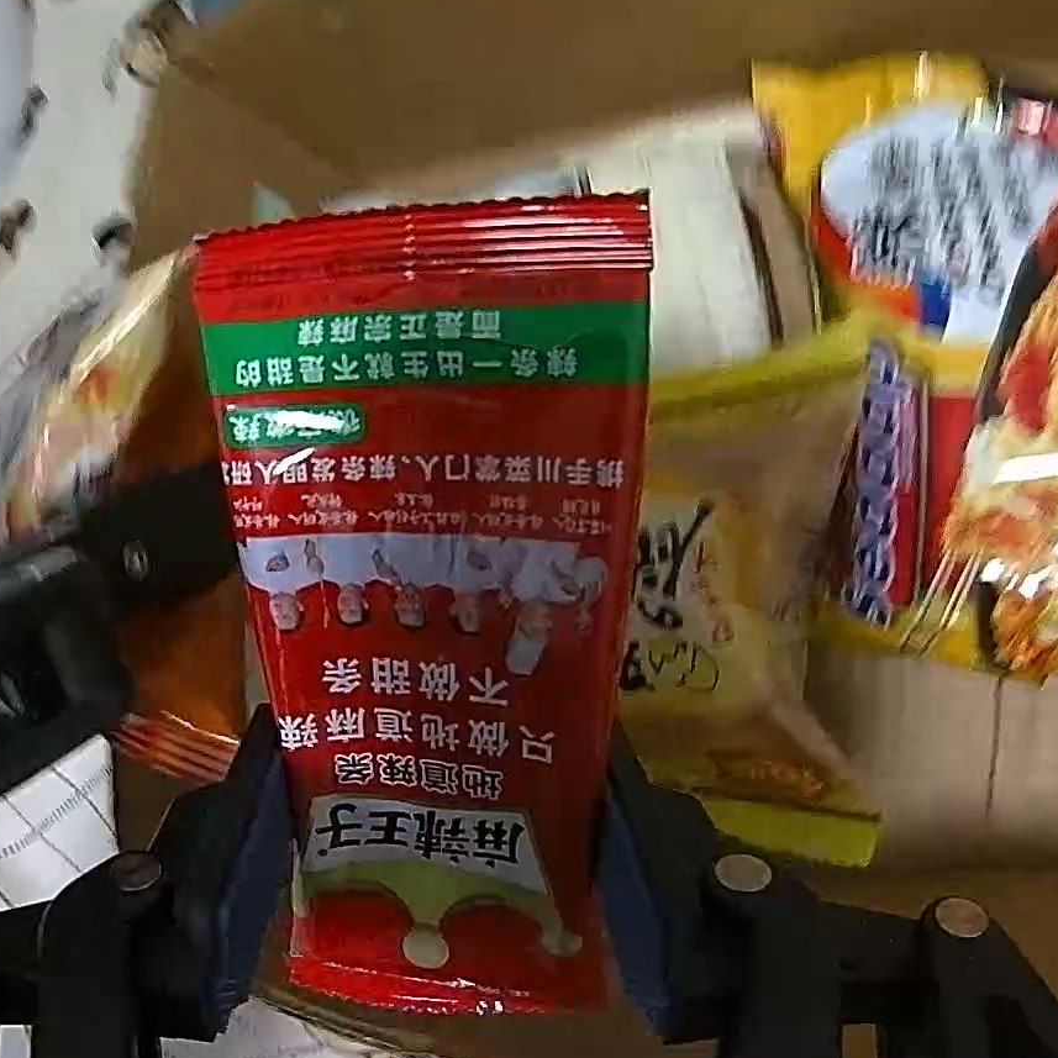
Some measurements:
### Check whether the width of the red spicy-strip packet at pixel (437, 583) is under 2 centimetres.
No

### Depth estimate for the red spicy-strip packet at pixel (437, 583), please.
84 millimetres.

